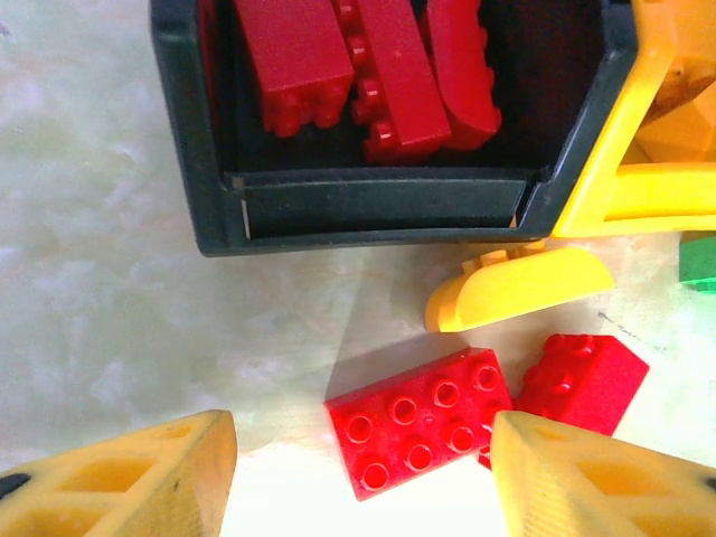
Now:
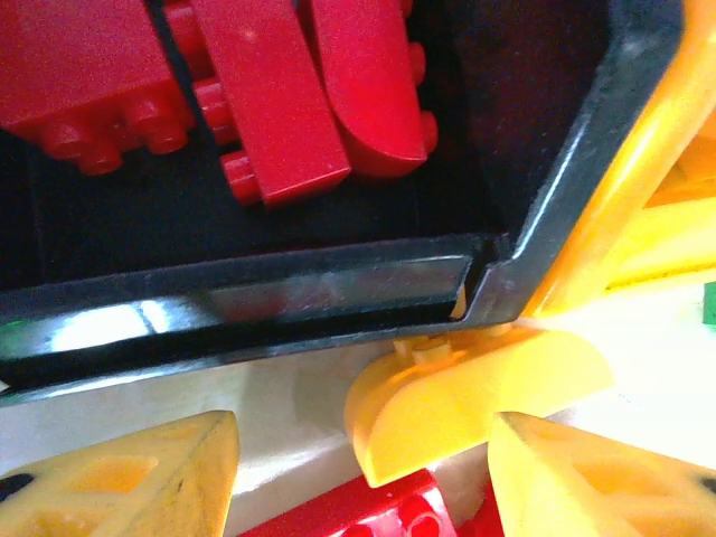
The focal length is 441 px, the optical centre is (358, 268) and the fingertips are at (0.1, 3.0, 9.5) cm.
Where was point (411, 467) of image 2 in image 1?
[481, 322]
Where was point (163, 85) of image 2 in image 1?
[347, 78]
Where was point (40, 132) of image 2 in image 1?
[276, 99]
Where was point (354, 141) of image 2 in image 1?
[453, 117]
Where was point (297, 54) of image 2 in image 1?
[423, 66]
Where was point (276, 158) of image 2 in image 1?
[408, 121]
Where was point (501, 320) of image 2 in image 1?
[541, 232]
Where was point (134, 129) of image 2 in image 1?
[325, 103]
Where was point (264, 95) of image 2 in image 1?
[403, 86]
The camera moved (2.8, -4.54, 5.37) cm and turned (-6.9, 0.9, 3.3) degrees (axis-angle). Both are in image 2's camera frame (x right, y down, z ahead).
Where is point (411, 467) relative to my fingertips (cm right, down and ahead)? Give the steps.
Same point in image 1: (481, 322)
Lens distortion: small
With the camera's turn undone = (481, 322) rotated by (6.9, -0.9, -3.3) degrees = (474, 262)
Disparity in y = 262 − 467 = -205 px
Pixels from centre = 262 − 268 = -6 px
Depth = (focal length × move down − pixels from centre × move ahead) / disparity = (441 × (-4.54) − (-6) × 5.37) / (-205) = (-2002.14 − (-32.22)) / (-205) = -1969.92 / (-205) = 9.6 cm
Right of the camera = (x − centre x) × depth / focal length = (411 − 358) × 9.6 / 441 = 1.2 cm
Down from the camera = (y − centre y) × depth / focal length = (467 − 268) × 9.6 / 441 = 4.3 cm
Offset = (right, down, depth) − fingertips = (1.2, 4.3, 9.6) − (0.1, 3.0, 9.5) = (1.1, 1.3, 0.1) cm
If I closed now, would that point be between the fingertips? maybe
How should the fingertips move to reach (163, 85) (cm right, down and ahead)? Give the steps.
Same point in image 1: (347, 78)
Lens distortion: small
With the camera's turn undone = (347, 78) rotated by (6.9, -0.9, -3.3) degrees = (326, 12)
Disparity in x = 326 − 163 = 163 px
Pixels from centre = 326 − 358 = -32 px
Depth = (focal length × move right − pixels from centre × move ahead) / disparity = (441 × 2.8 − (-32) × 5.37) / 163 = (1234.8 − (-171.84)) / 163 = 1406.64 / 163 = 8.6 cm
Right of the camera = (x − centre x) × depth / focal length = (163 − 358) × 8.6 / 441 = -3.8 cm
Down from the camera = (y − centre y) × depth / focal length = (85 − 268) × 8.6 / 441 = -3.6 cm
Offset = (right, down, depth) − fingertips = (-3.8, -3.6, 8.6) − (0.1, 3.0, 9.5) = (-3.9, -6.6, -0.9) cm
If I closed now, would that point be between the fingertips? no
